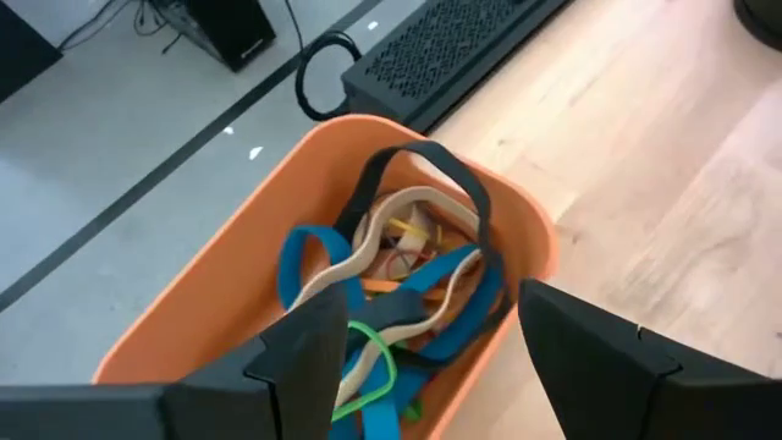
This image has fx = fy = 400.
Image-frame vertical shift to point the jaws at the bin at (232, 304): down
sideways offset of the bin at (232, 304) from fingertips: left 10.5 centimeters
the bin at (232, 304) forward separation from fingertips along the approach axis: 10.4 centimeters
